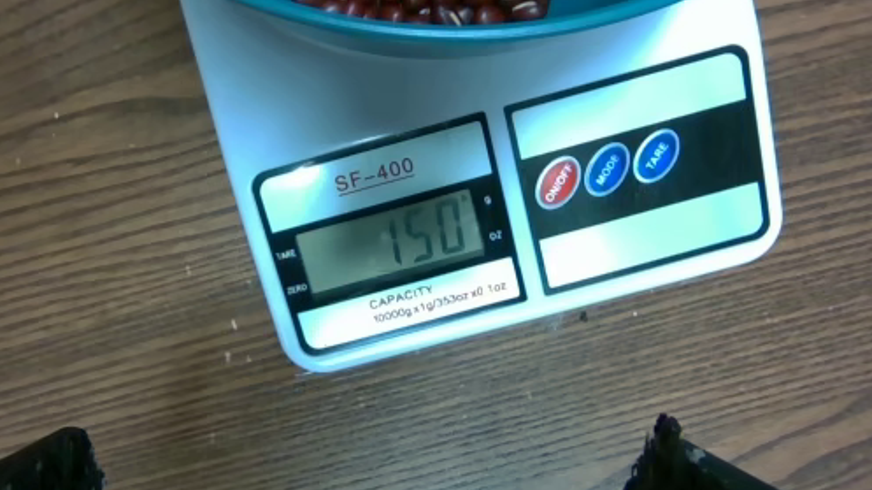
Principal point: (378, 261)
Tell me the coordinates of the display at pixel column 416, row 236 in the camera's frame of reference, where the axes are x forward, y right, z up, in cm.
16.4, 1.1, 0.7
